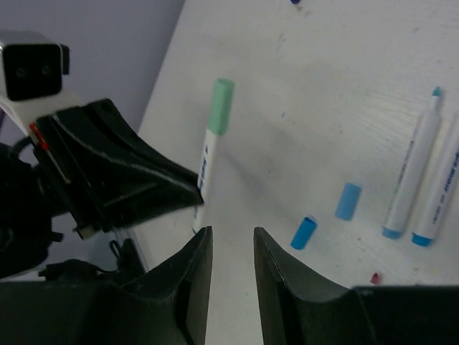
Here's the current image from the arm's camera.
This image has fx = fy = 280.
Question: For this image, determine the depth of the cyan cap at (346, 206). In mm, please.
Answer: 235 mm

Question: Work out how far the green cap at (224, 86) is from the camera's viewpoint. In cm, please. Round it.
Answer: 15 cm

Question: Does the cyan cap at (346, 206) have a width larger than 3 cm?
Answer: nope

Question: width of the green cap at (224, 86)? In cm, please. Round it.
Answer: 1 cm

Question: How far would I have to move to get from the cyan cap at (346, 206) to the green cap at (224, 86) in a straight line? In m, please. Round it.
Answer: 0.15 m

